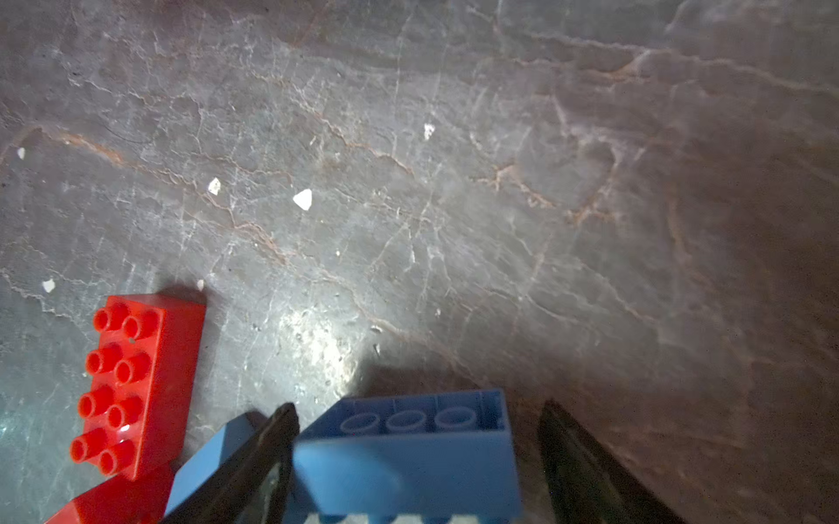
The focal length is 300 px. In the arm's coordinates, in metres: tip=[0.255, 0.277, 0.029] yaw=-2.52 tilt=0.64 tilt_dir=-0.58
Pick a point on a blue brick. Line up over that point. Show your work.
Blue brick: pixel (409, 467)
Spot straight below the gripper: (411, 422)
Error right in the image: about 0.003 m
Error up in the image: about -0.004 m
Image right, in the arm's axes = (cos(yaw), sin(yaw)) = (cos(-2.52), sin(-2.52)) = (-0.813, -0.582)
Image up, in the arm's axes = (-sin(yaw), cos(yaw)) = (0.582, -0.813)
Move = error right * image right + error up * image up = 0.003 * (-0.813, -0.582) + (-0.004) * (0.582, -0.813) = (-0.005, 0.002) m
Target = tip + move = (0.255, 0.277) + (-0.005, 0.002) = (0.250, 0.279) m
Length of the move = sqrt((-0.005)^2 + 0.002^2) = 0.005 m
Already lined up (within 0.02 m)? 0.005 < 0.02, so yes
